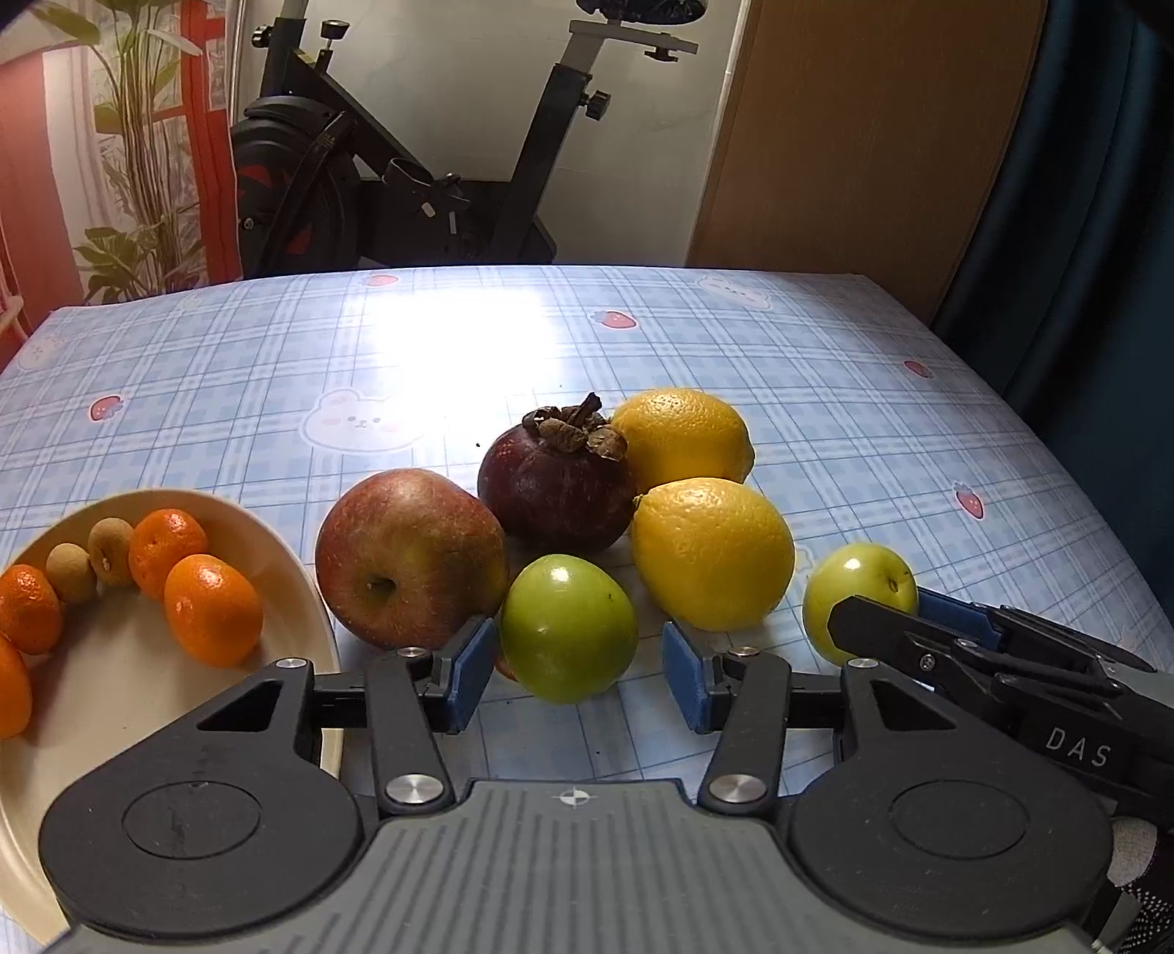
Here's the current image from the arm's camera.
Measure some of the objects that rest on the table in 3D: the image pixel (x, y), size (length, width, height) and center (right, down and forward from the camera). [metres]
1. yellow lemon: [714, 553], [0.060, 0.038, 0.053], [0.043, 0.035, 0.198] m

